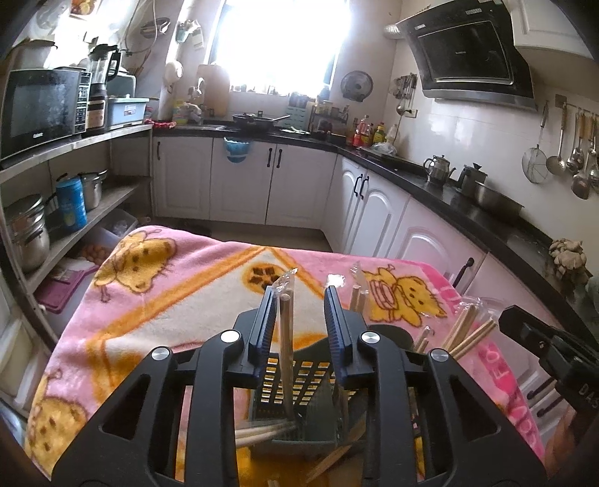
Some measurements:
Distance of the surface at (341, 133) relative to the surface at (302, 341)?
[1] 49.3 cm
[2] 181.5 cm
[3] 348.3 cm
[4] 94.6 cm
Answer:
[2] 181.5 cm
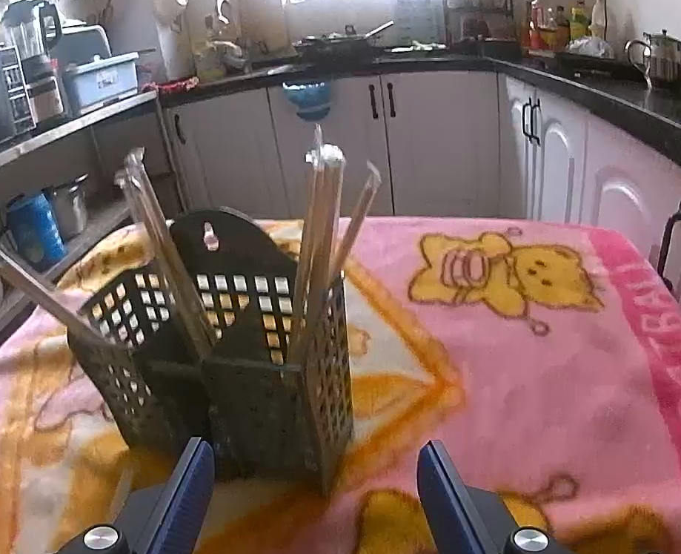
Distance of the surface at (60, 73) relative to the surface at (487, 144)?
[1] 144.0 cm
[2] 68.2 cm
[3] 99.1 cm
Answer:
[1] 144.0 cm
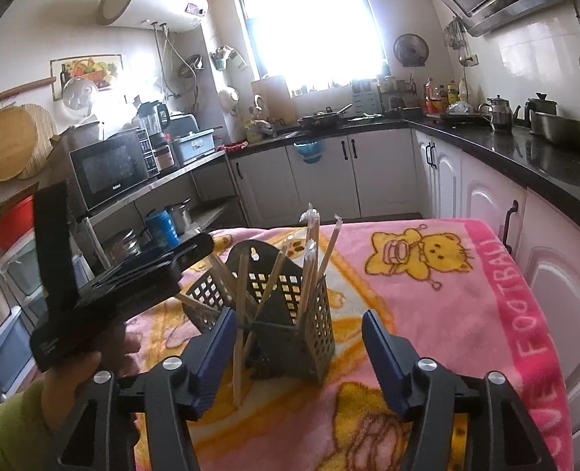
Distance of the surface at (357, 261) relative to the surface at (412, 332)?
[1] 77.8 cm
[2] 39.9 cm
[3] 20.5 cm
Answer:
[3] 20.5 cm
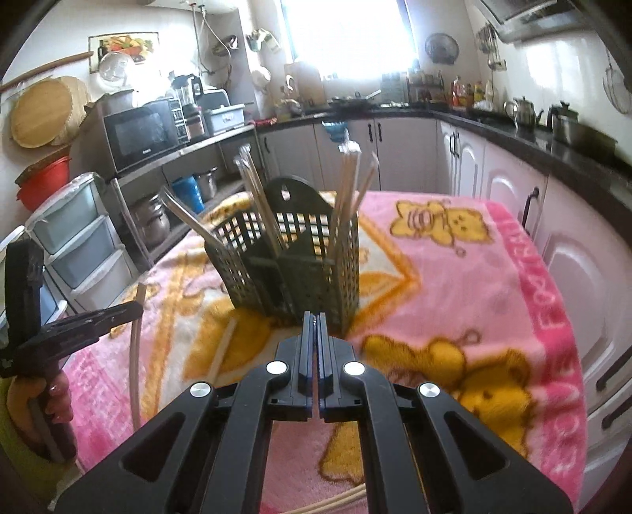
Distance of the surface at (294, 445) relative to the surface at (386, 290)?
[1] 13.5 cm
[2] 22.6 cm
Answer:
[2] 22.6 cm
